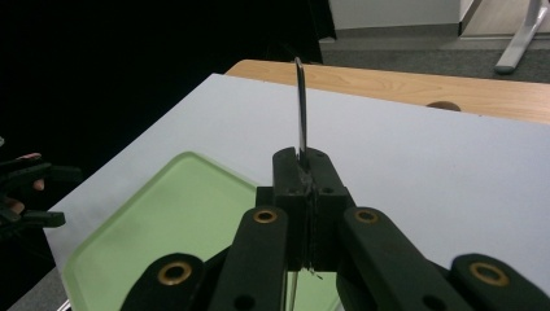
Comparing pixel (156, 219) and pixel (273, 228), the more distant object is pixel (156, 219).
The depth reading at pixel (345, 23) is 74 inches.
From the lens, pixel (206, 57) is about 49 inches away.
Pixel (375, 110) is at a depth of 17 inches.
